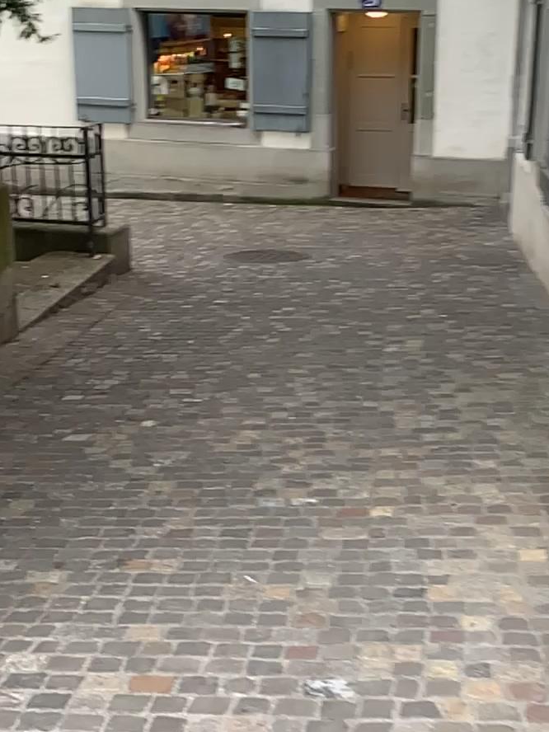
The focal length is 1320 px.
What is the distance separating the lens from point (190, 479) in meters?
4.98

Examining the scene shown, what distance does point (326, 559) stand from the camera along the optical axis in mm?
4136

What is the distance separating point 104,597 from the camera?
3.91m

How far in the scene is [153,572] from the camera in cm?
409

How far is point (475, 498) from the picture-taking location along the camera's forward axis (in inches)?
183
